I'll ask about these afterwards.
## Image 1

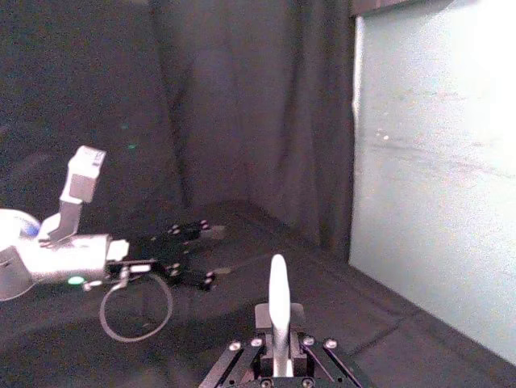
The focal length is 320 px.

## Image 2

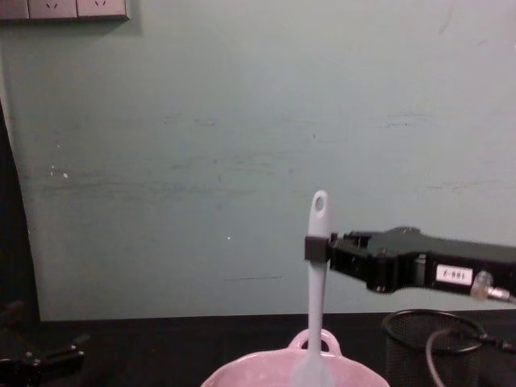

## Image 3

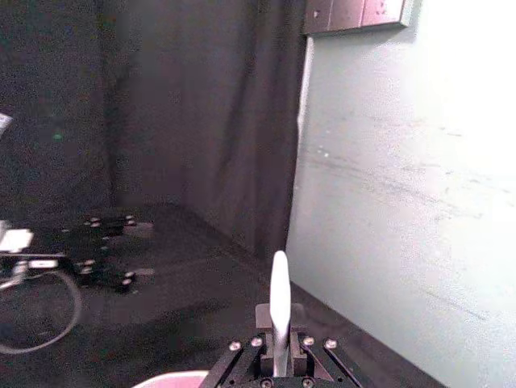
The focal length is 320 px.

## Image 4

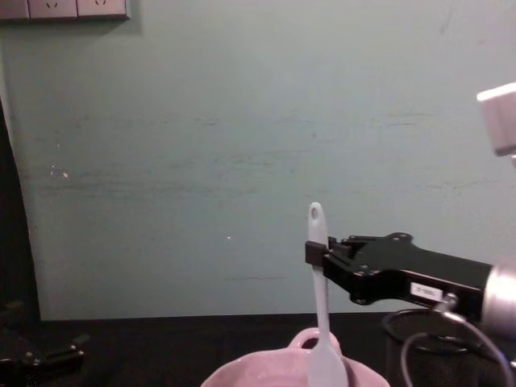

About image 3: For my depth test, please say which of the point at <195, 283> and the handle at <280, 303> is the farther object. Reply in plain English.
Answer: The point at <195, 283>, by depth.
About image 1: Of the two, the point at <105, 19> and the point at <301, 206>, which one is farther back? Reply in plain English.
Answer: The point at <301, 206> is deeper.
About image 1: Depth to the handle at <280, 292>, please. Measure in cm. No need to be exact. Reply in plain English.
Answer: 15 cm from the camera.
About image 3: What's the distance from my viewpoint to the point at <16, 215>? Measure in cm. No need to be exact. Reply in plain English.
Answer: Approximately 70 cm.
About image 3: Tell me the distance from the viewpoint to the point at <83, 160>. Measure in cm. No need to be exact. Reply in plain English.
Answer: It's roughly 73 cm from the lens.
